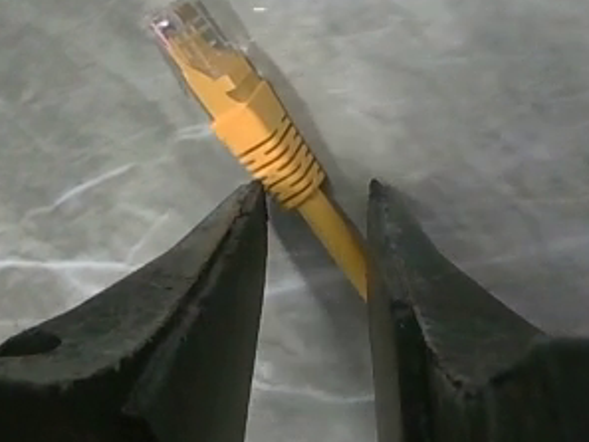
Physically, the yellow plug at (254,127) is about 6 centimeters in length.
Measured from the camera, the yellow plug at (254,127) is 14 centimeters away.
